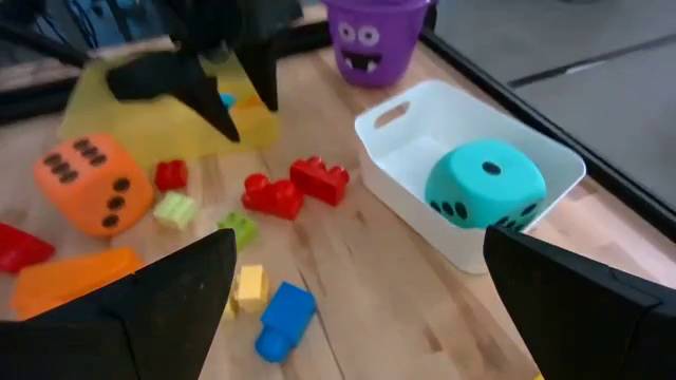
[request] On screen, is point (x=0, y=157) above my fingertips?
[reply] yes
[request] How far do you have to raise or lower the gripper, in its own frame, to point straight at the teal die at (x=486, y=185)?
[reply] 4.6 centimetres down
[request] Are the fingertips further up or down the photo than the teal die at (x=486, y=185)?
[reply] down
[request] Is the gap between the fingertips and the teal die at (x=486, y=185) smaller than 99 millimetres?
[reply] no
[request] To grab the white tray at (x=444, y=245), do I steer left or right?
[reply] right
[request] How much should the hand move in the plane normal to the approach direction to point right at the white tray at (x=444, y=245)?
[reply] 9.3 centimetres to the right, then 11.5 centimetres down
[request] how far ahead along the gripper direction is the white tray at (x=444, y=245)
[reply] 19.8 centimetres
